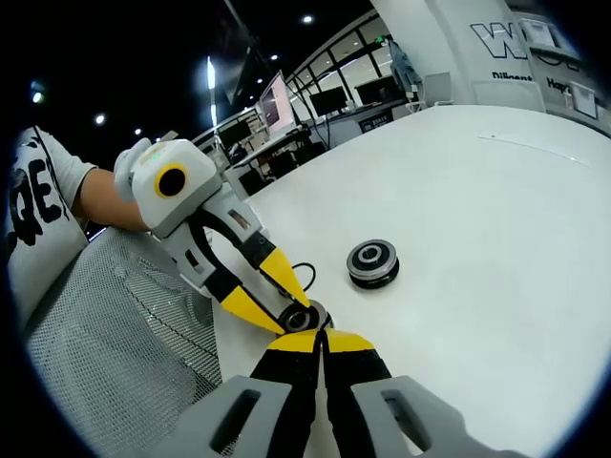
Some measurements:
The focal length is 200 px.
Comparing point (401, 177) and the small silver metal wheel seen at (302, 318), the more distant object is point (401, 177).
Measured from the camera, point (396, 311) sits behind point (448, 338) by 3.5 centimeters.
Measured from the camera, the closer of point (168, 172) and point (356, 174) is point (168, 172).
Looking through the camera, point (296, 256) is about 23.9 centimeters away.
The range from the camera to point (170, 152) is 11.1 centimeters.
